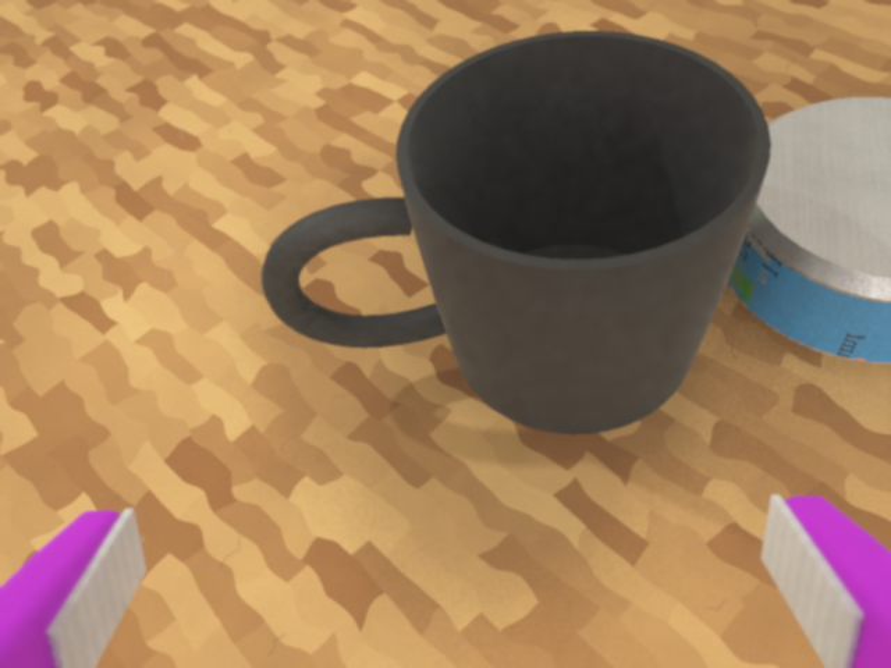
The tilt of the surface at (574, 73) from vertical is 3°.
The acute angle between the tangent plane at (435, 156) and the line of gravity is 3°.
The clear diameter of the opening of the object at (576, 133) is 81 millimeters.
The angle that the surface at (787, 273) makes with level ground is 89°.
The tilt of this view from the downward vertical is 38°.
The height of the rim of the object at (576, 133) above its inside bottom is 74 millimeters.
